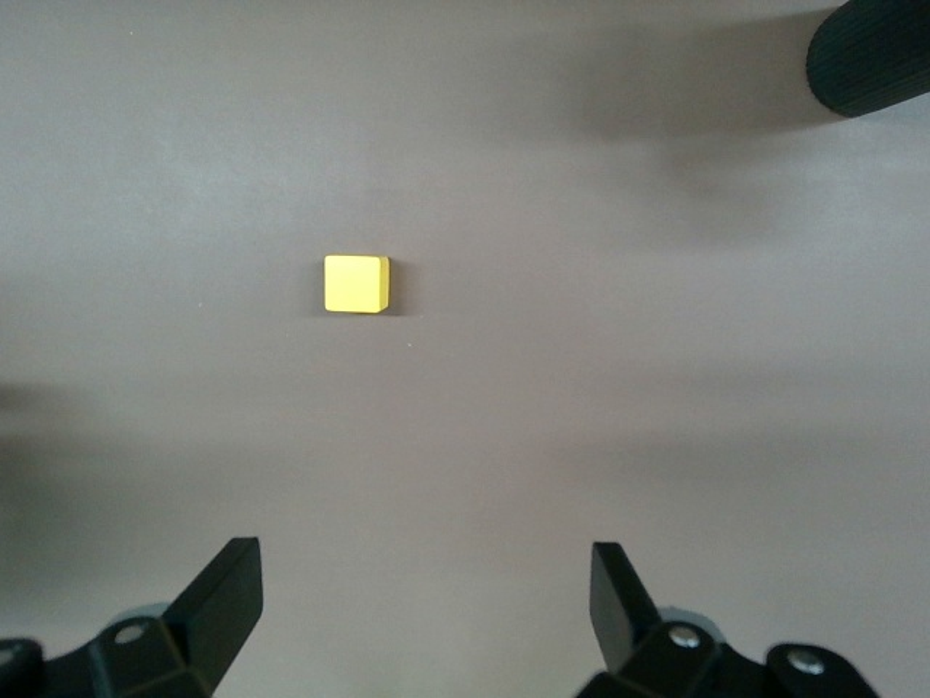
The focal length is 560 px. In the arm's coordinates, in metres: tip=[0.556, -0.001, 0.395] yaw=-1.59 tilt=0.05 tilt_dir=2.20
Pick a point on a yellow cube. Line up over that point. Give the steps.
Yellow cube: at (356, 277)
Where the gripper would land: (470, 352)
Error right in the image ≈ -0.097 m
Error up in the image ≈ 0.077 m
Image right, in the arm's axes = (cos(yaw), sin(yaw)) = (cos(-1.59), sin(-1.59)) = (-0.019, -1.000)
Image up, in the arm's axes = (-sin(yaw), cos(yaw)) = (1.000, -0.019)
Move = error right · image right + error up · image up = -0.097 · (-0.019, -1.000) + 0.077 · (1.000, -0.019) = (0.079, 0.096) m
Goal = tip + move = (0.556, -0.001) + (0.079, 0.096) = (0.635, 0.095) m
Distance to move = √(0.079² + 0.096²) = 0.124 m
Lined up before the move (within 0.02 m)? 0.124 ≥ 0.02, so no
